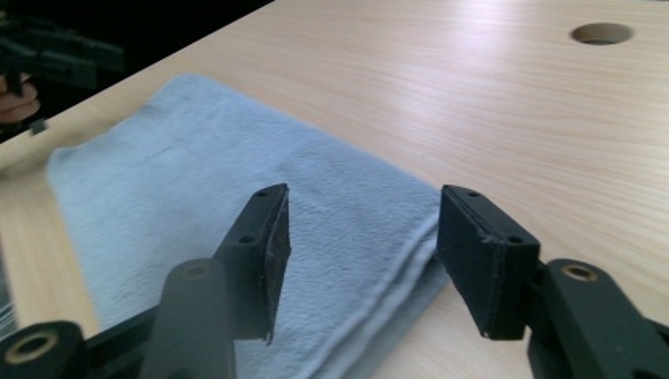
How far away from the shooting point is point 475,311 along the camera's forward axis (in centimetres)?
8.1

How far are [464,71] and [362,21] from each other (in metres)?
0.218

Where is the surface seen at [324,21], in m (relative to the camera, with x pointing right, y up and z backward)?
(-0.015, 0.258, -0.526)

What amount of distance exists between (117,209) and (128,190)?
22 millimetres

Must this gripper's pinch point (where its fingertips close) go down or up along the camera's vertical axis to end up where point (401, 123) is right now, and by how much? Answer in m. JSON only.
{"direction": "up", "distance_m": 0.063}

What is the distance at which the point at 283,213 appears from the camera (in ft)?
0.314

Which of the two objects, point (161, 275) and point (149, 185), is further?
point (149, 185)

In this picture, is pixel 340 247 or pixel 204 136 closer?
pixel 340 247

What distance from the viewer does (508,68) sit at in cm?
32.2

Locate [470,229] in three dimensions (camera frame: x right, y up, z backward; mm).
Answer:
(32, -10, -81)

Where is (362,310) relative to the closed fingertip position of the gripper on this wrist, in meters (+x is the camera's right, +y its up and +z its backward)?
(0.007, -0.061, -0.077)

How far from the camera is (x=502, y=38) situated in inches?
14.42

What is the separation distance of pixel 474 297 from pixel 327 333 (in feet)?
0.402

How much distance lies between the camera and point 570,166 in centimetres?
22.5

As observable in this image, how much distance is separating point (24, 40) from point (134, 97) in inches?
6.27

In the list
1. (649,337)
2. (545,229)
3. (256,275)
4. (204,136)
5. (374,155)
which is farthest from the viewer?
(204,136)

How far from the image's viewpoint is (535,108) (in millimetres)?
274

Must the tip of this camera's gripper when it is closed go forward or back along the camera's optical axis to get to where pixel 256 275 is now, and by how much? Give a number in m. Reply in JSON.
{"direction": "back", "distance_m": 0.039}

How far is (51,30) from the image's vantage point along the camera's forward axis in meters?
0.343

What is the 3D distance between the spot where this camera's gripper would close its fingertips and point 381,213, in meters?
0.118

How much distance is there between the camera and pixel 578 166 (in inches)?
8.80

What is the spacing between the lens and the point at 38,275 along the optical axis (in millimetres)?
269

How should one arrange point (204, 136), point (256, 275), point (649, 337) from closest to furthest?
point (649, 337)
point (256, 275)
point (204, 136)

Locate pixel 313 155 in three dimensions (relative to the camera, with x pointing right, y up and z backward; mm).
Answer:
(-17, 28, -287)

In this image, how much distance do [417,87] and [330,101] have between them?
0.285 feet

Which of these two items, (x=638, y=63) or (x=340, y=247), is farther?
(x=638, y=63)

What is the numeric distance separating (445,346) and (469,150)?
146 millimetres
